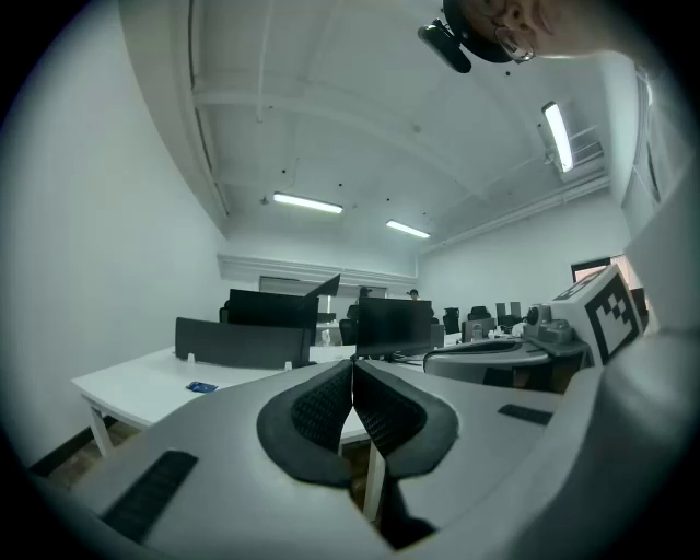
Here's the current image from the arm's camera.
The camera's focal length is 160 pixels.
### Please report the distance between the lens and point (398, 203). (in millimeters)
3428 millimeters.

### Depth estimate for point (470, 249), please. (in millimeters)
3463 millimeters.

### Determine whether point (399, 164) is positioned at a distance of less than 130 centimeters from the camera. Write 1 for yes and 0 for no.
0

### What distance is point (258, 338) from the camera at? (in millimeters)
840 millimeters.

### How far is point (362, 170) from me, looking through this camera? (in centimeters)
262.9 centimeters.

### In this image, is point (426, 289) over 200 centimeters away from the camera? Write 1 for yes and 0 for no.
1

